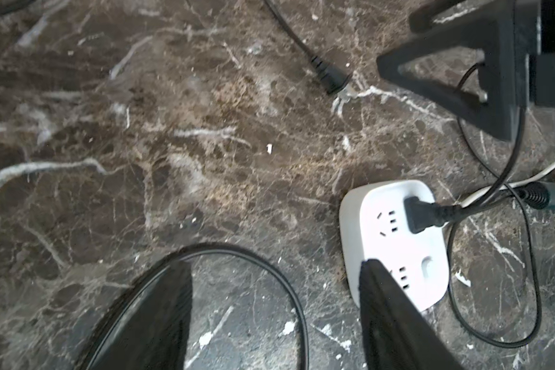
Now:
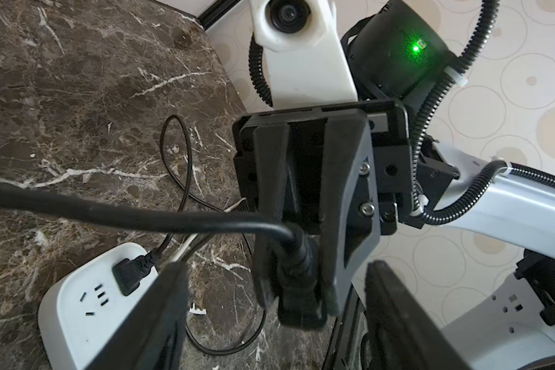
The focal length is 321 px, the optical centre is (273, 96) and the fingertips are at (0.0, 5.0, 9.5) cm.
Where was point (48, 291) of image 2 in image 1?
[348, 193]
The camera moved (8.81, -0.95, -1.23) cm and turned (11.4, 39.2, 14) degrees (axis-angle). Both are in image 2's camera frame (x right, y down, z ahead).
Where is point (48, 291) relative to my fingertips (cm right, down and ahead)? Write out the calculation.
Match in image 1: (348, 193)
Lens distortion: small
Corrected for the turn = (348, 193) rotated by (-11.4, -39.2, -14) degrees = (150, 283)
Parallax in x = 150 - 48 = 102 px
Pixels from centre = 150 - 273 = -123 px
Depth = (focal length * move right - pixels from centre * move ahead) / parallax = (321 * 8.81 - (-123) * (-1.23)) / 102 = (2828.01 - 151.29) / 102 = 2676.72 / 102 = 26.2 cm
Right of the camera ~ -18.4 cm
Down from the camera ~ 14.9 cm
From the fingertips = (right, down, depth) - fingertips = (-18.4, 14.9, 26.2) - (0.0, 5.0, 9.5) = (-18.4, 9.9, 16.7) cm
Between the fingers? no
